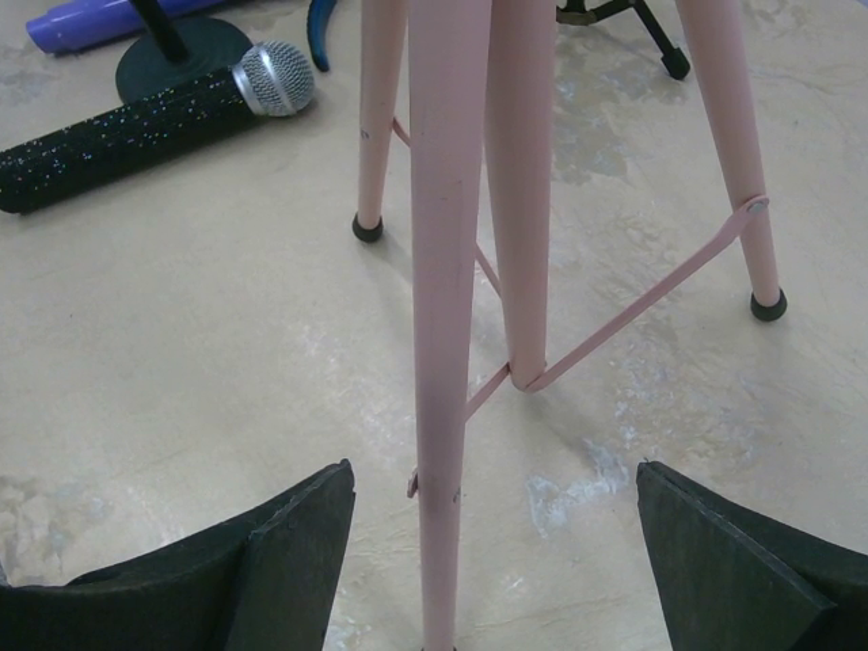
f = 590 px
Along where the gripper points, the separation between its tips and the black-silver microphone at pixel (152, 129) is 12.4 inches.
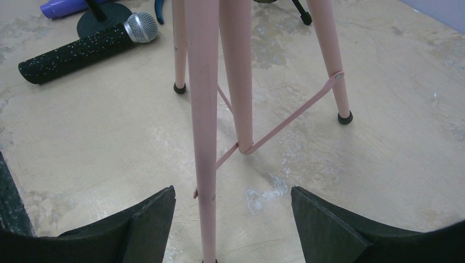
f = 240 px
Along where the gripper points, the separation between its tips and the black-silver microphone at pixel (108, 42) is 12.7 inches.
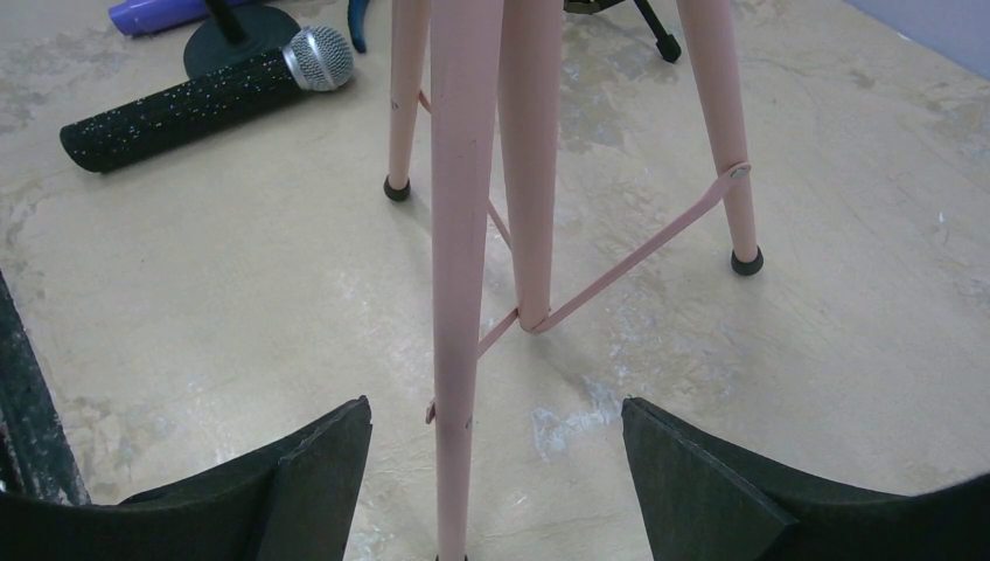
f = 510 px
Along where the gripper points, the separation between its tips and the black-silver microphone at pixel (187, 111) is 12.3 inches.
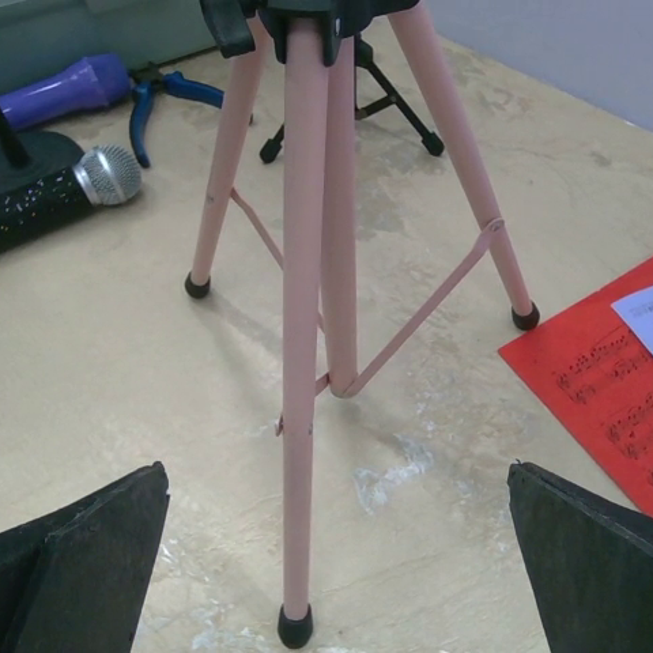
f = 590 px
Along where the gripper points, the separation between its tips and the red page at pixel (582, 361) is 8.7 inches.
